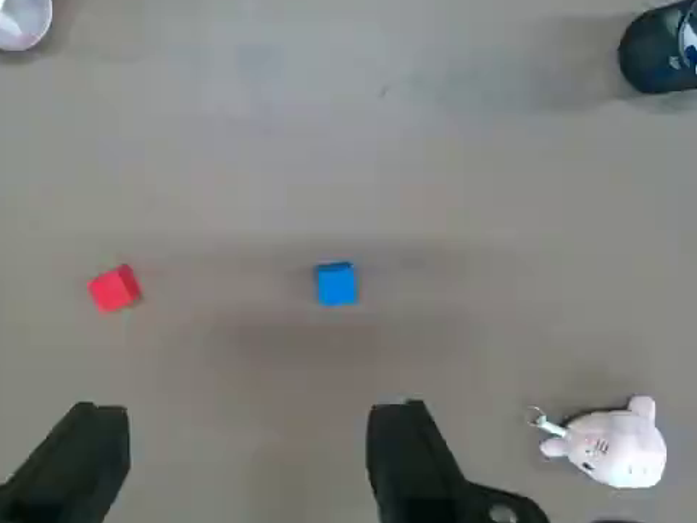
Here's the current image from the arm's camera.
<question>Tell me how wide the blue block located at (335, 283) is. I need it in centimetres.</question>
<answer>About 4.1 cm, judging by the image.</answer>
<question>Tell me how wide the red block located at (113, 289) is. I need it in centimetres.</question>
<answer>About 4.8 cm, judging by the image.</answer>
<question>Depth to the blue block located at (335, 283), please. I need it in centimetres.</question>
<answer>Depth: 55.3 cm.</answer>
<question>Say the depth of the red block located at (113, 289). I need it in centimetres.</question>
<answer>Roughly 55.6 cm.</answer>
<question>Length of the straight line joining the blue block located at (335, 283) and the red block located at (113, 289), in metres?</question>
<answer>They're about 0.220 m apart.</answer>
